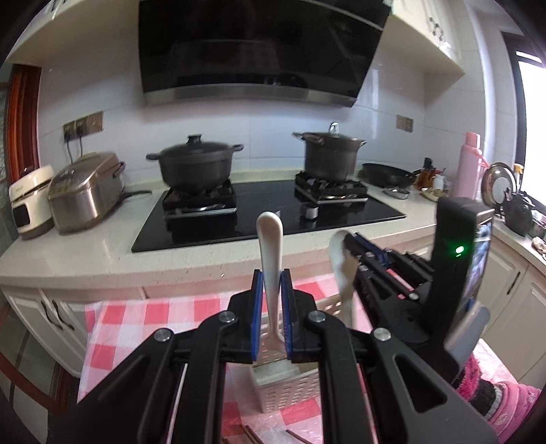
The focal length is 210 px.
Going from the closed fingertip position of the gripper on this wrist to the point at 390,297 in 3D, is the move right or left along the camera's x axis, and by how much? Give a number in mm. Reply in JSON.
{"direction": "right", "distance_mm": 83}

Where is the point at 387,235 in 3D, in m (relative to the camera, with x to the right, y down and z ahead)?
(0.301, 0.028, 0.494)

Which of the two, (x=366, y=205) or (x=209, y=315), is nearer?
(x=209, y=315)

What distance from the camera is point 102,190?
1.662ft

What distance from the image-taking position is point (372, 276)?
0.504ft

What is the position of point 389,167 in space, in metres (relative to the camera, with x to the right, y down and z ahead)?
(0.659, -0.322, 1.019)

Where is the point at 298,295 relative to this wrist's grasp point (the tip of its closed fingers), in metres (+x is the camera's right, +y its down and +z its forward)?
(0.013, -0.001, -0.034)

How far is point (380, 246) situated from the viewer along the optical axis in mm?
500

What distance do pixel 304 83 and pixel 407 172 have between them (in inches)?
27.62

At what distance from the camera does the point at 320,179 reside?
0.671 meters

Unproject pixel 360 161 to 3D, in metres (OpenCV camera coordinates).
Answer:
(0.494, -0.352, 1.070)

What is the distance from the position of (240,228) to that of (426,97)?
153.4cm

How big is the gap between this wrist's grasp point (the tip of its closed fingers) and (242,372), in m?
0.249

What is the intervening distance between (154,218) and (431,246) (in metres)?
0.986

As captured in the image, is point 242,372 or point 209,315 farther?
point 209,315

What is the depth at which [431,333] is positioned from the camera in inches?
3.50

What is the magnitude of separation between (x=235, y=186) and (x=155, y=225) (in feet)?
1.260

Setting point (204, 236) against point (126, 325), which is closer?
point (126, 325)

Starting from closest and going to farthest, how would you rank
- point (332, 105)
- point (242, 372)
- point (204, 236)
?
point (242, 372) → point (204, 236) → point (332, 105)

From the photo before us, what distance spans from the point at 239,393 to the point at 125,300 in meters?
0.332

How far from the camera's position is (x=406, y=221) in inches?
22.62

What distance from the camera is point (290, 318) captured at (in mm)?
80

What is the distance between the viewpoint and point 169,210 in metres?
0.532

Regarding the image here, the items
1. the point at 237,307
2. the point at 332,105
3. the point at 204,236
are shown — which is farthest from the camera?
the point at 332,105

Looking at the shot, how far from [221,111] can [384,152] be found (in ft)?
3.068

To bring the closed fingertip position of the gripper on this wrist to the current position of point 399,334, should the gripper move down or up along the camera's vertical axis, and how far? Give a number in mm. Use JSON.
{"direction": "down", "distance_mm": 30}

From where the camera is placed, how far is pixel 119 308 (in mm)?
356
